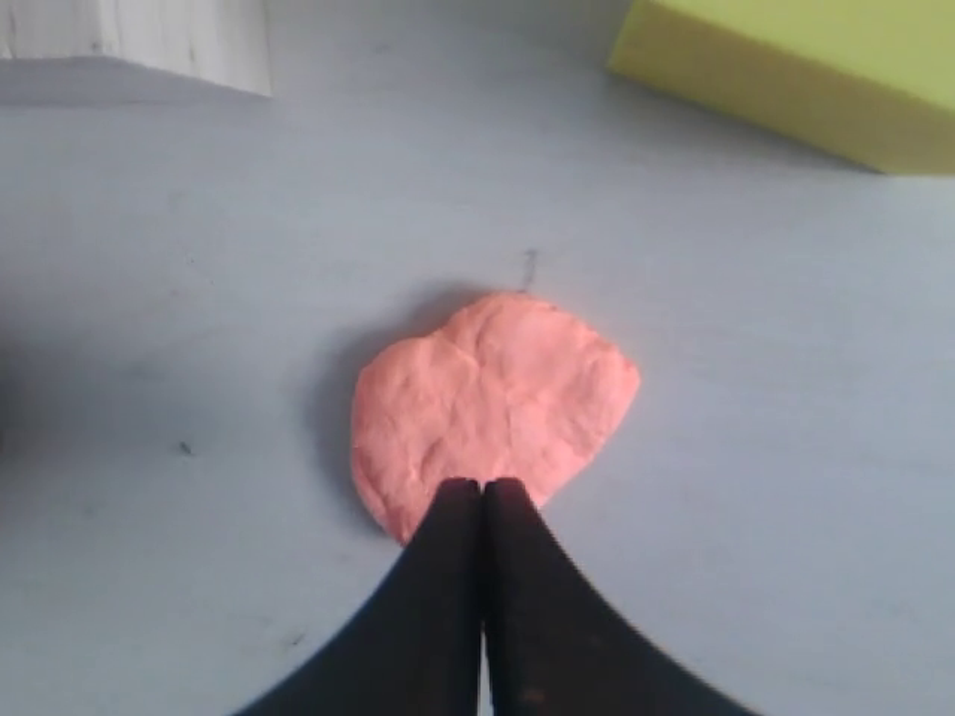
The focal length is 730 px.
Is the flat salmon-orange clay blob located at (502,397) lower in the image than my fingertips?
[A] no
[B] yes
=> A
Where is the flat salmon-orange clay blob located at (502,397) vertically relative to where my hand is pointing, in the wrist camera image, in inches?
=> 0.3 inches up.
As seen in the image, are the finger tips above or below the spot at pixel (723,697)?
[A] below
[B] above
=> B
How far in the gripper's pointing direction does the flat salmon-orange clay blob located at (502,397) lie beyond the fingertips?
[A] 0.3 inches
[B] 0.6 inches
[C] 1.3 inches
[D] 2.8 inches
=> C
